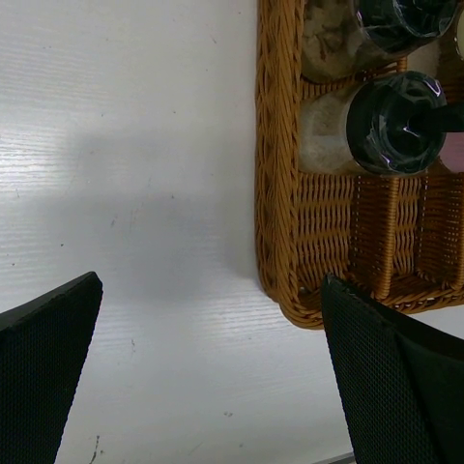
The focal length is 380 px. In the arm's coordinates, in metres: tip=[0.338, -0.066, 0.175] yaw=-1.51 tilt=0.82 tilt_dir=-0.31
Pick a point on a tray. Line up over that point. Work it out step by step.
Tray: at (437, 241)
Where the gripper would land: (141, 230)
Error right in the picture ≈ 0.278 m
Error up in the picture ≈ -0.018 m
Picture right, in the arm's axes = (cos(yaw), sin(yaw)) = (cos(-1.51), sin(-1.51)) = (0.061, -0.998)
Picture up, in the arm's axes = (-sin(yaw), cos(yaw)) = (0.998, 0.061)
Move = error right × picture right + error up × picture up = 0.278 × (0.061, -0.998) + (-0.018) × (0.998, 0.061) = (-0.001, -0.279) m
New position = tip + move = (0.338, -0.066) + (-0.001, -0.279) = (0.337, -0.345) m
Length of the move = √((-0.001)² + (-0.279)²) = 0.279 m
Lined up before moving (within 0.02 m)? 0.279 ≥ 0.02, so no
